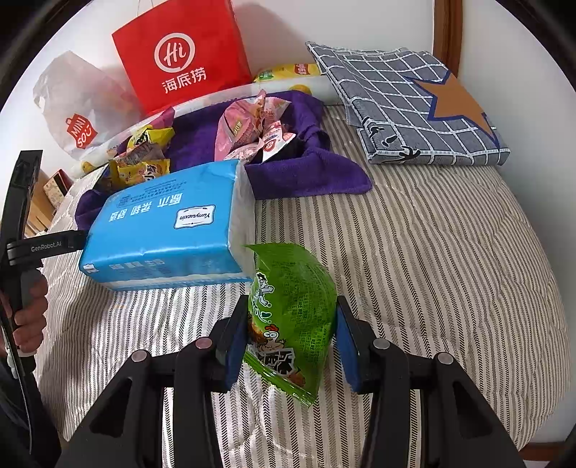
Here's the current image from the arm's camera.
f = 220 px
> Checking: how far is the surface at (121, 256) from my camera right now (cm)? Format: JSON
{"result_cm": 12.1}
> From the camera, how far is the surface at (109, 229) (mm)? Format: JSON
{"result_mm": 134}
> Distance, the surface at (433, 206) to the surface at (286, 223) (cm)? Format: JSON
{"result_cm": 14.6}
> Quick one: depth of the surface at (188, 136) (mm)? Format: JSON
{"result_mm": 305}
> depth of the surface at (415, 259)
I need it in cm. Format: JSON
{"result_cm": 15.9}
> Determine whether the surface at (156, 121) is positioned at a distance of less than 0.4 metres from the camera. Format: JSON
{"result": true}
